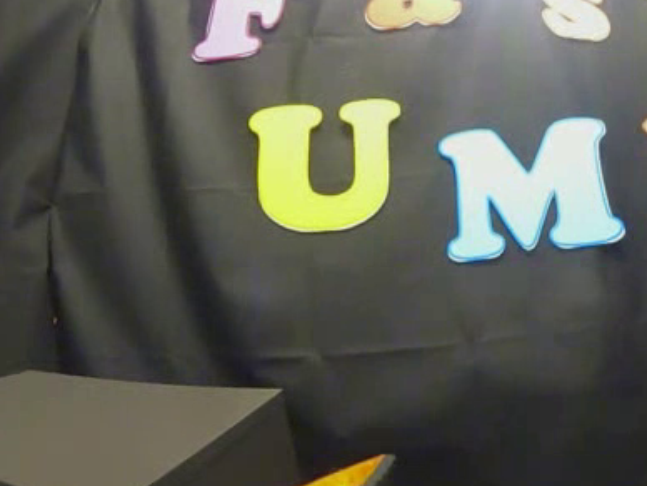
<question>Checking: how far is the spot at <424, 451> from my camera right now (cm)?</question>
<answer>97.8cm</answer>
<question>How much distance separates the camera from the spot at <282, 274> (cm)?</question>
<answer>112.3cm</answer>
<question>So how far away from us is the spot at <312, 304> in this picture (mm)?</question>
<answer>1095mm</answer>
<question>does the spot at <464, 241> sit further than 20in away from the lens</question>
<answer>yep</answer>
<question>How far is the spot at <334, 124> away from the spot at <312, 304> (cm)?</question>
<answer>43.6cm</answer>
